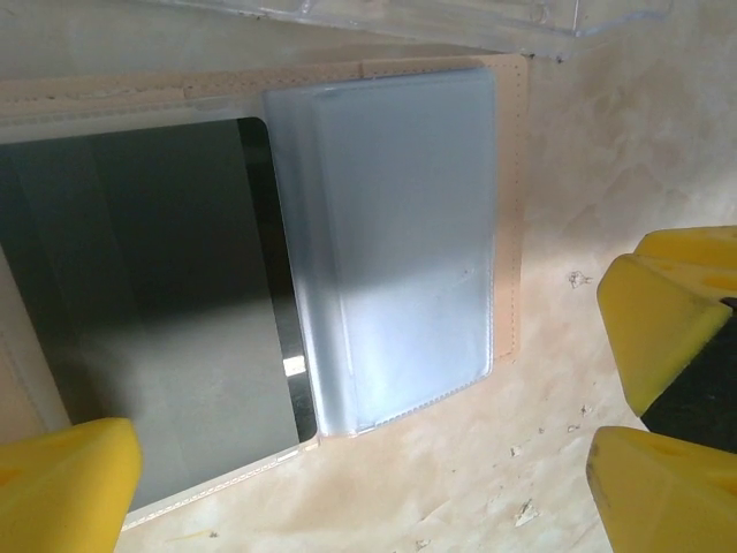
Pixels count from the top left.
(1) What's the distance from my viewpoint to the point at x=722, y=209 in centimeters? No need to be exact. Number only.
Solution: 23
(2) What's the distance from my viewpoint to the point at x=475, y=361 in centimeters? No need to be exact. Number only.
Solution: 16
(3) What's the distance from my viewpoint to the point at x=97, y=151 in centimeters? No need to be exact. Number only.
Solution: 9
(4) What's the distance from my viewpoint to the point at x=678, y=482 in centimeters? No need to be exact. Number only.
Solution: 7
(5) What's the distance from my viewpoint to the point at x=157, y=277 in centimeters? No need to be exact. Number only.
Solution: 10
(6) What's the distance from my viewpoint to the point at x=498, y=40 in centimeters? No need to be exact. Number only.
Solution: 13
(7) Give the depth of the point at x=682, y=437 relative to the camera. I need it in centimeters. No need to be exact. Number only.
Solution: 11
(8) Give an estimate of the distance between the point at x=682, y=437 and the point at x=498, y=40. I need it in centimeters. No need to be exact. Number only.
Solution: 12
